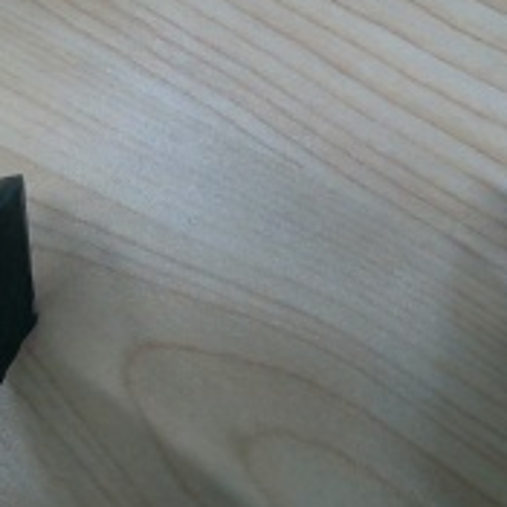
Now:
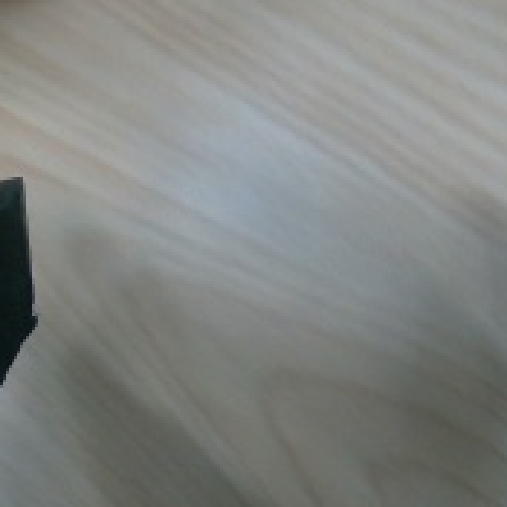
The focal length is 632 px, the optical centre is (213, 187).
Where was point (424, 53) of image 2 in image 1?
[306, 1]
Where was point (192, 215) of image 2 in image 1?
[58, 179]
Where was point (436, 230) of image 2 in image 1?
[312, 184]
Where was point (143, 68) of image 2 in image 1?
[8, 22]
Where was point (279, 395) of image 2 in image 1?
[146, 363]
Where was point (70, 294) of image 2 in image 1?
out of view
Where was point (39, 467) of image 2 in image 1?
out of view
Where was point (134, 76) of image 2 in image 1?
out of view
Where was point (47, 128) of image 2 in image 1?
out of view
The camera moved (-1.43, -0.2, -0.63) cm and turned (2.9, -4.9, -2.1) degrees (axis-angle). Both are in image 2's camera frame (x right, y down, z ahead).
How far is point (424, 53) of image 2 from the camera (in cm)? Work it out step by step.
Match in image 1: (306, 1)
Lens distortion: small
Without the rotation = (306, 1) rotated by (-2.9, 4.9, 2.1) degrees = (367, 37)
Shift in x = 367 - 424 = -57 px
Pixels from centre = 367 - 213 = 154 px
Depth = (focal length · move right - pixels from centre · move ahead) / shift = (632 · (-1.43) - 154 · (-0.63)) / (-57) = (-903.76 - (-97.02)) / (-57) = -806.74 / (-57) = 14.2 cm
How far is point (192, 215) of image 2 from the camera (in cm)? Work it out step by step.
Match in image 1: (58, 179)
Lens distortion: small
Without the rotation = (58, 179) rotated by (-2.9, 4.9, 2.1) degrees = (114, 206)
Shift in x = 114 - 192 = -78 px
Pixels from centre = 114 - 213 = -99 px
Depth = (focal length · move right - pixels from centre · move ahead) / shift = (632 · (-1.43) - (-99) · (-0.63)) / (-78) = (-903.76 - 62.37) / (-78) = -966.13 / (-78) = 12.4 cm
